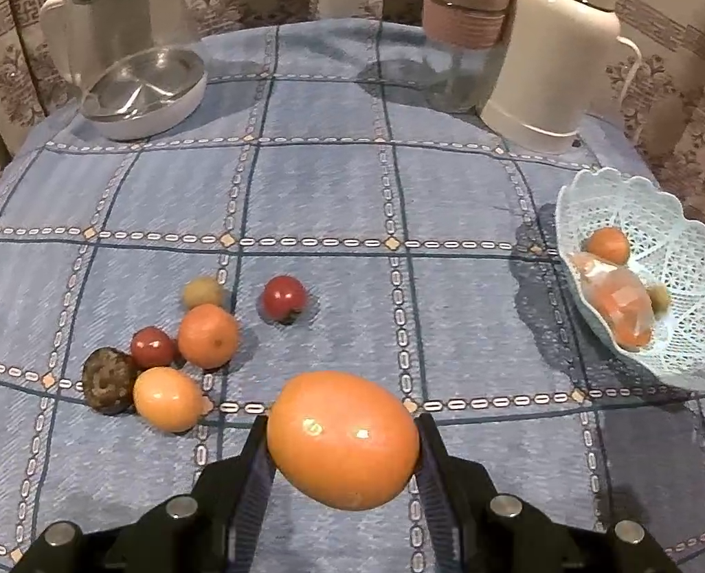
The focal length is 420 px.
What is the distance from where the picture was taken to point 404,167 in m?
0.38

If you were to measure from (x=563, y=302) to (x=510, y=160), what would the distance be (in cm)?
16.8

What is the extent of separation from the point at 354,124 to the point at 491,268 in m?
0.21

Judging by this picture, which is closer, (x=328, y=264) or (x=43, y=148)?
(x=328, y=264)

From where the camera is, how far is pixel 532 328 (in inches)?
11.58

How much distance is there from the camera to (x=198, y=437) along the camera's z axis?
235 mm

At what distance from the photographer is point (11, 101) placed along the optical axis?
1.364 feet

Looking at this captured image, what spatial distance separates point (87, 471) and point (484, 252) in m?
0.33

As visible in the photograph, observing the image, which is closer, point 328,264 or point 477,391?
point 477,391

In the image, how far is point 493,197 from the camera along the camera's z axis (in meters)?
0.36

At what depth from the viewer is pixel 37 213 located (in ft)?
1.02

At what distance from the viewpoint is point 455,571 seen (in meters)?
0.07

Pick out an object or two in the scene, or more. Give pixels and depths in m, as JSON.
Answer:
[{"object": "tablecloth", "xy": [321, 195], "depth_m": 0.348}, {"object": "glossy oval orange", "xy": [343, 439], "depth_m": 0.094}]

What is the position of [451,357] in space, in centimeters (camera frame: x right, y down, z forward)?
(6.7, 4.7, 27.8)

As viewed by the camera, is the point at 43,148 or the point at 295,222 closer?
the point at 295,222

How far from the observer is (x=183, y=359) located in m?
0.26

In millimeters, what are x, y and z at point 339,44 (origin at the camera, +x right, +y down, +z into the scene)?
(-14, -307, 472)

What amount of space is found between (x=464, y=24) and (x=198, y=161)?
287 millimetres
